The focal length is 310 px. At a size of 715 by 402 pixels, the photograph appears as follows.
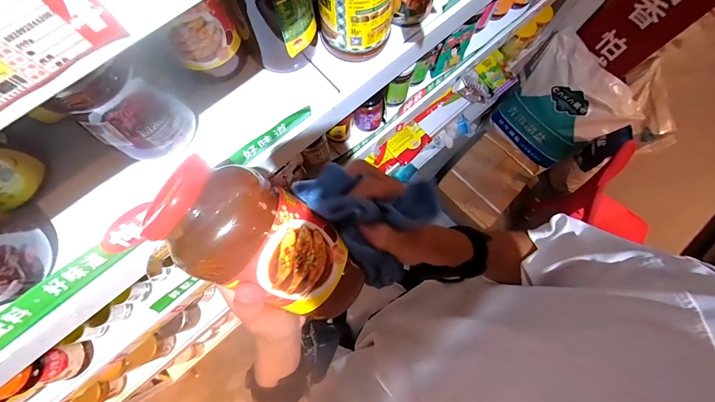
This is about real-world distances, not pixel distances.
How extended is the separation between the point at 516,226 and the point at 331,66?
1307 millimetres

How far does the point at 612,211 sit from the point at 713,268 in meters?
1.183

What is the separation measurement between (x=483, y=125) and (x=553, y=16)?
53.8 cm

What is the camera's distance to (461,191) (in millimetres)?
1295

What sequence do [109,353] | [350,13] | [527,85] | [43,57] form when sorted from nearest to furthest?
1. [43,57]
2. [350,13]
3. [109,353]
4. [527,85]

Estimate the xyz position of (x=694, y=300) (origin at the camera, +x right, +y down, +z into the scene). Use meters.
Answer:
(0.228, 0.068, 0.212)

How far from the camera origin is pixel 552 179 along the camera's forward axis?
1408mm

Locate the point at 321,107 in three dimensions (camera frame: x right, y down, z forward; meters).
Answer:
(-0.044, -0.115, 0.383)

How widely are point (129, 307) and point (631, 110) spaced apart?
1482 millimetres

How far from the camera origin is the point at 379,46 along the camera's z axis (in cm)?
38.3

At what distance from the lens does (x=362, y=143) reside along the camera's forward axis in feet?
2.008

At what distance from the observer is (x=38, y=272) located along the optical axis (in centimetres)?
31.0

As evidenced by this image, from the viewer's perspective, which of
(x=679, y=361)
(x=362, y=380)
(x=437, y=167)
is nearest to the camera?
(x=679, y=361)

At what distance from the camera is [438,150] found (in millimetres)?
1387

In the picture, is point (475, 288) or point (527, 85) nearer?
point (475, 288)

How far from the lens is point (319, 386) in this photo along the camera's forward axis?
42.2 centimetres

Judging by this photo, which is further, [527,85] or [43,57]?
[527,85]

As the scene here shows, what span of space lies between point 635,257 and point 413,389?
23.1cm

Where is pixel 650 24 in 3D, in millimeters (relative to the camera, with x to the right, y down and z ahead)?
(839, -505, 900)

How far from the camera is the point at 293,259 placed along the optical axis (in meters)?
0.227

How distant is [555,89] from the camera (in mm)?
1130

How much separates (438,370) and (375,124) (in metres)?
0.438

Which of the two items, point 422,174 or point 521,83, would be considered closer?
point 521,83
